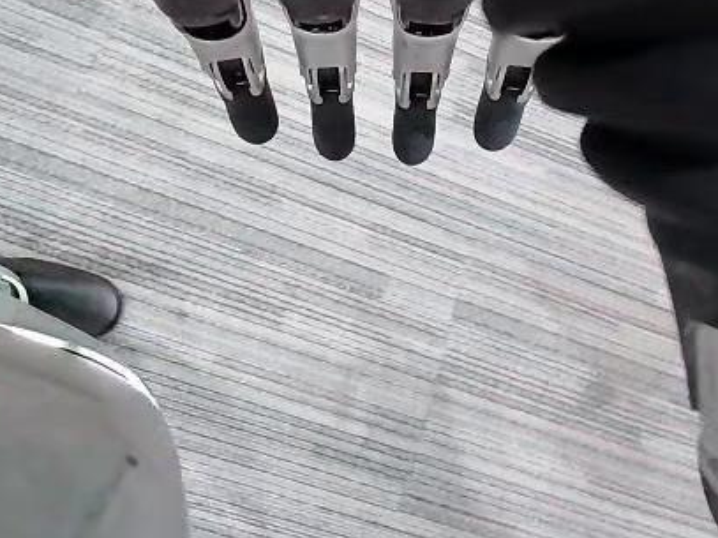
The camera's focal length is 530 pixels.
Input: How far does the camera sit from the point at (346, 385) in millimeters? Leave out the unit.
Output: 554
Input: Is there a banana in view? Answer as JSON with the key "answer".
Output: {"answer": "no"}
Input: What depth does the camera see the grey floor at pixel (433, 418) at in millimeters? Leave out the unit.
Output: 563
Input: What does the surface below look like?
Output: Light grey with thin, streaky lines
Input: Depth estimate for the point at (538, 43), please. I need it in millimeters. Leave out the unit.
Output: 123
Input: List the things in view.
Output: Robot fingers with black tips, a blurry black shape, a smooth pale grey part, a streaked surface
